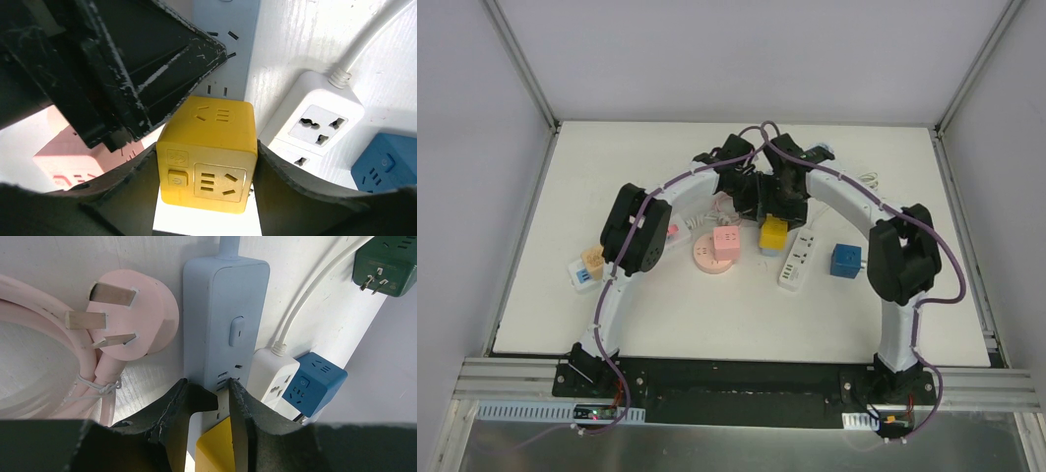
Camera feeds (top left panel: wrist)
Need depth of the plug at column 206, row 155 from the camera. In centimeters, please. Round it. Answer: 12 centimeters
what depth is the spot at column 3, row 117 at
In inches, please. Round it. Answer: 3 inches
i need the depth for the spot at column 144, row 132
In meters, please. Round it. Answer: 0.10 meters
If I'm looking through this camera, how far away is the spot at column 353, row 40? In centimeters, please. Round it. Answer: 16 centimeters
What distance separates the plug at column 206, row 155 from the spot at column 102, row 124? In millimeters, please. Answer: 57 millimeters
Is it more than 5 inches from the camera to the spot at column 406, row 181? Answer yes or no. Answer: yes
